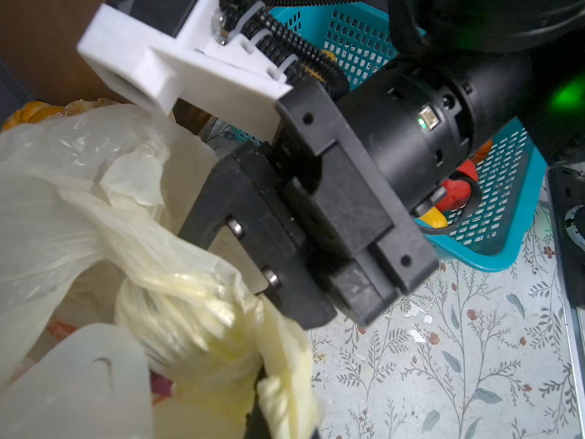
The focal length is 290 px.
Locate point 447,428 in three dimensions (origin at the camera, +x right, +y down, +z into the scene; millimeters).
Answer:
(151, 192, 293)

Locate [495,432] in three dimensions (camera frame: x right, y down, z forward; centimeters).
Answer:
(19.9, 19.6, 29.7)

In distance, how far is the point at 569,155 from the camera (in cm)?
12.8

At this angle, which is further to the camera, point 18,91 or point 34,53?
point 18,91

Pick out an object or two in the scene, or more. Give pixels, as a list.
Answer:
- plastic bag (3, 222)

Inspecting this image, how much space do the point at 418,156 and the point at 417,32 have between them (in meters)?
0.04

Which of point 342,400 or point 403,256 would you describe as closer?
point 403,256

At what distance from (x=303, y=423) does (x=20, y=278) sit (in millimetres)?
119

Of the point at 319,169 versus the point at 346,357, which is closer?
the point at 319,169

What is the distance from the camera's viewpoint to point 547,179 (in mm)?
449

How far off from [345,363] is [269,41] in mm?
287

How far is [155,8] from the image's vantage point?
0.10 meters

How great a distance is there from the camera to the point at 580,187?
1.412 feet

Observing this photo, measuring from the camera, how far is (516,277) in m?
0.37

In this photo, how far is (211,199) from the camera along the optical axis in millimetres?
102

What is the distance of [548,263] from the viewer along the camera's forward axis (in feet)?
1.26

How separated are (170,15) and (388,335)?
1.071 feet

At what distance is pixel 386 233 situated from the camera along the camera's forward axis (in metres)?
0.08
